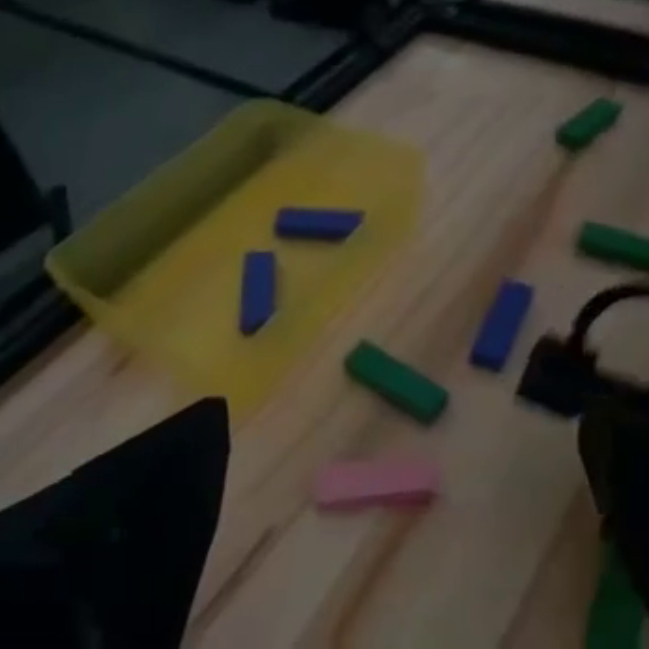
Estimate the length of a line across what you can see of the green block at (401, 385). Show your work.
Real size ≈ 7.9 cm
Edges: (350, 352), (441, 411)
Size in the image = √((441 - 350)² + (411 - 352)²) = 108 px
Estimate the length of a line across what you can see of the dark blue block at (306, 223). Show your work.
Real size ≈ 7.3 cm
Edges: (275, 222), (357, 226)
Size in the image = √((357 - 275)² + (226 - 222)²) = 82 px
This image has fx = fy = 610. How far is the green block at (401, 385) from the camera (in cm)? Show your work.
Distance from the camera = focal length · real size / size in the image = 610 · 7.9 / 108 = 44.6 cm
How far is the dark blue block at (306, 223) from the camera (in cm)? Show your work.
Distance from the camera = focal length · real size / size in the image = 610 · 7.3 / 82 = 54.3 cm
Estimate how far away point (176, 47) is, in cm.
244.4
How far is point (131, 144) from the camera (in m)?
2.059
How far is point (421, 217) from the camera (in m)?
0.547
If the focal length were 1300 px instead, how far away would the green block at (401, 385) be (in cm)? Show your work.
Distance from the camera = focal length · real size / size in the image = 1300 · 7.9 / 108 = 95.1 cm
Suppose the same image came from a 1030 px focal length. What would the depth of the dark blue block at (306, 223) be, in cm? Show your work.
Distance from the camera = focal length · real size / size in the image = 1030 · 7.3 / 82 = 91.7 cm
